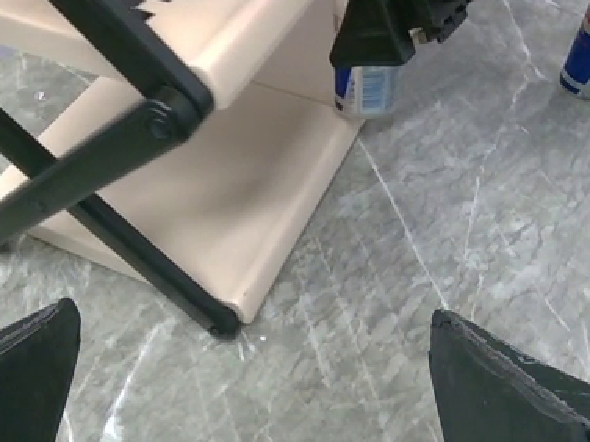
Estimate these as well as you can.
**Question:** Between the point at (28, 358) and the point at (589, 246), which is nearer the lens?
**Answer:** the point at (28, 358)

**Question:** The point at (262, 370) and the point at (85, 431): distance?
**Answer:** 5.0 in or so.

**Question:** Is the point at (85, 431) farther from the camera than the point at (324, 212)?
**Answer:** No.

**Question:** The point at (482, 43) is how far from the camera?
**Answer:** About 26.7 in.

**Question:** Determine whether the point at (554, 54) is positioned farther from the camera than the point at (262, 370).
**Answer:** Yes.

